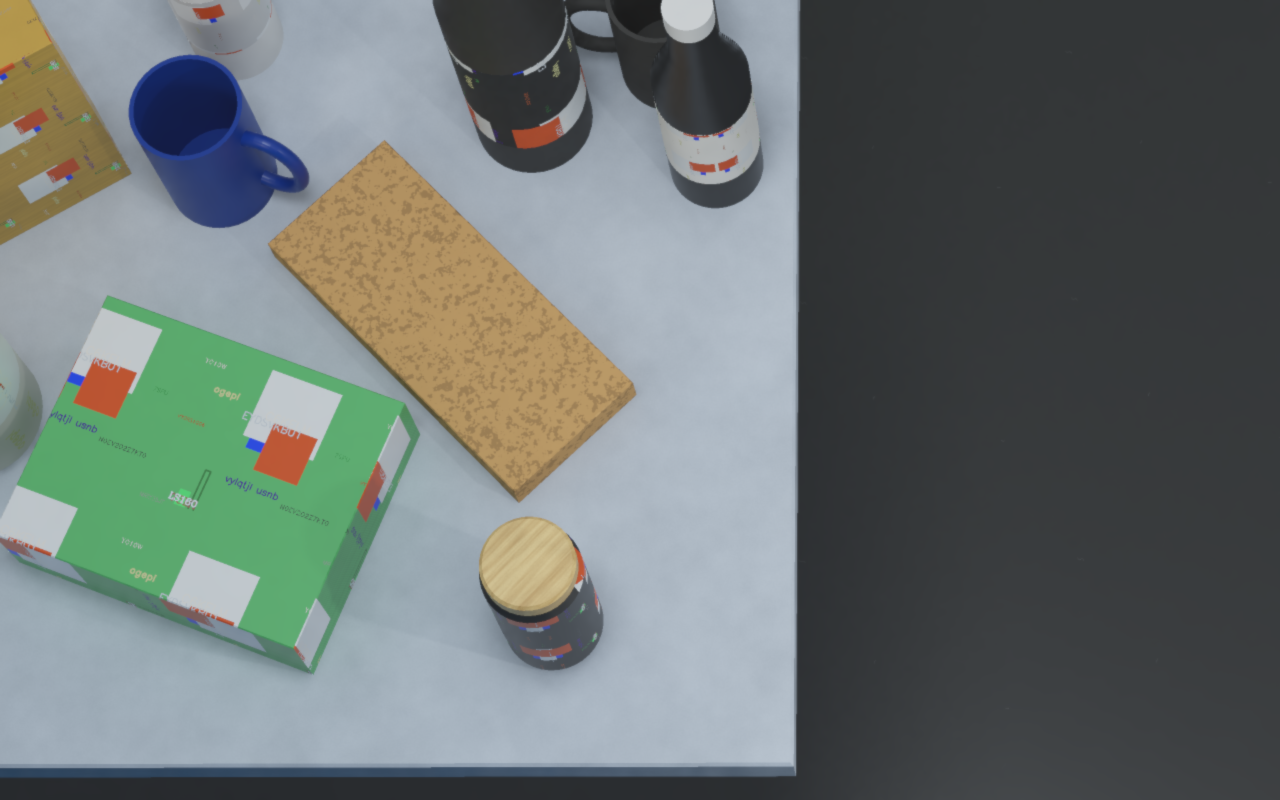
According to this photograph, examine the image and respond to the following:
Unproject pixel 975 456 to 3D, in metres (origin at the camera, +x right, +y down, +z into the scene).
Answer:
(0.275, 0.046, 2.752)

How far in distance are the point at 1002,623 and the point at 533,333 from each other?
0.742m

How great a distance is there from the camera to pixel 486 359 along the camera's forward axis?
6.858 ft

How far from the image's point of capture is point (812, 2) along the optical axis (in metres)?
2.901

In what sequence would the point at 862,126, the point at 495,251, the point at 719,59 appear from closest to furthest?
the point at 719,59 < the point at 495,251 < the point at 862,126

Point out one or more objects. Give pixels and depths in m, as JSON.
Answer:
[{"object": "mug", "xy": [195, 121], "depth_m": 2.164}, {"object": "box", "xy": [209, 483], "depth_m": 2.041}]

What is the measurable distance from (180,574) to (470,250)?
0.278 m

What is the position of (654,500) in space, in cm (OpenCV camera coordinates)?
(0.9, 6.2, 207.5)

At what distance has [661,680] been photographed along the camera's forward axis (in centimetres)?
203.7

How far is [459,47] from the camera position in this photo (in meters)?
1.996

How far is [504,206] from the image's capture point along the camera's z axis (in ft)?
7.053

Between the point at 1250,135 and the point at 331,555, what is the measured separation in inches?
43.75

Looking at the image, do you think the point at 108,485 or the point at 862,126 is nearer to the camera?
the point at 108,485

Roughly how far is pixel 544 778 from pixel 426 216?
712 mm

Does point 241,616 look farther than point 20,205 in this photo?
No

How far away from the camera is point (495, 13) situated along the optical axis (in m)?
1.960

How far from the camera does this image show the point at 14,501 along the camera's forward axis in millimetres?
2049

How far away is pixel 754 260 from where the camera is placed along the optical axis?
6.959 feet
